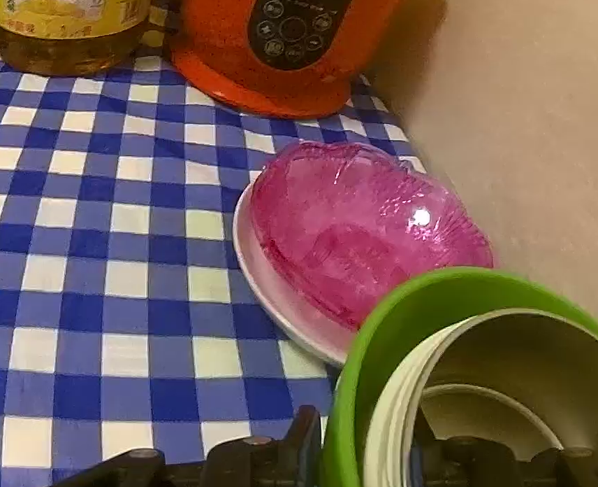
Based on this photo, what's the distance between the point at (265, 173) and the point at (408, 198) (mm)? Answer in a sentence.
The distance from the point at (265, 173) to the point at (408, 198) is 127 mm.
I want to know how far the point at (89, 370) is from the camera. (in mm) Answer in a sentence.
Seen from the camera, the point at (89, 370) lies at a depth of 272 mm.
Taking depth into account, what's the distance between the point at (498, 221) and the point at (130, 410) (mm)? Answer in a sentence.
The Euclidean distance from the point at (498, 221) to the point at (130, 410) measures 346 mm.
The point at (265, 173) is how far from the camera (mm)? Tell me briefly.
The scene depth at the point at (265, 173) is 346 mm.
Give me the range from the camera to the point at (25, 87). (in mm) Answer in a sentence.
The point at (25, 87) appears at a camera distance of 424 mm.
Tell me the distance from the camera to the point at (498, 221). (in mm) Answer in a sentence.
Measured from the camera, the point at (498, 221) is 447 mm away.
